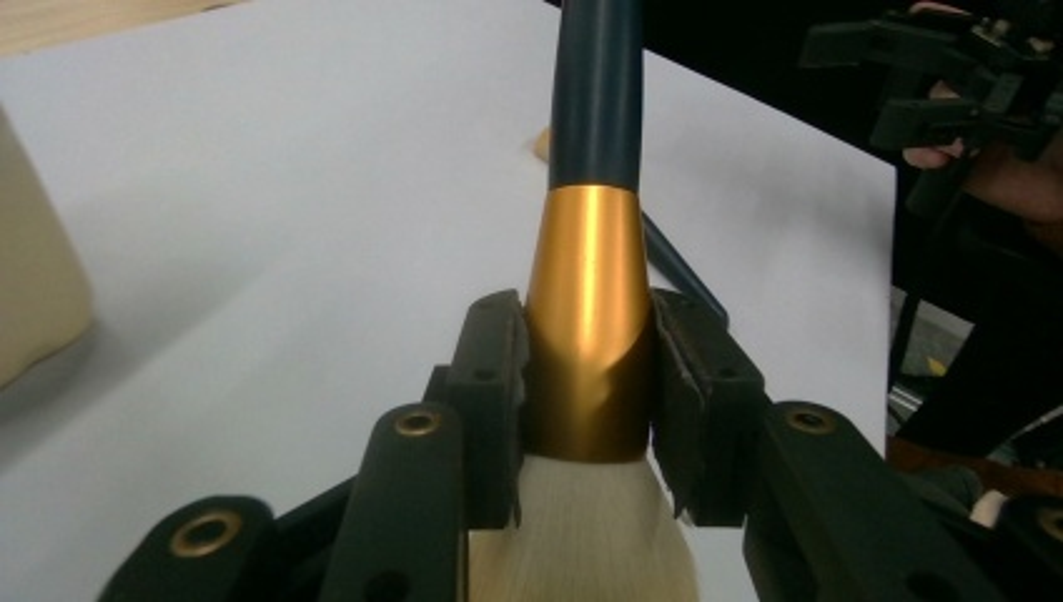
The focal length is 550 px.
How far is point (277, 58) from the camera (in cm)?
36.0
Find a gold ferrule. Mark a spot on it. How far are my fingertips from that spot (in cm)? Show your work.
Where the fingertips would meet: pixel (578, 337), depth ≈ 11.4 cm
Gold ferrule: pixel (587, 374), depth ≈ 7.7 cm
Ahead = object depth − fingertip depth = 7.7 − 11.4 = -3.7 cm
Right of the fingertips ≈ -0.2 cm
Down from the fingertips ≈ 0.3 cm
Total distance = √(ahead² + right² + down²) = √((-3.7)² + (-0.2)² + 0.3²) = 3.7 cm
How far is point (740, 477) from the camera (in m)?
0.071
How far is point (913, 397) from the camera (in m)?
1.174
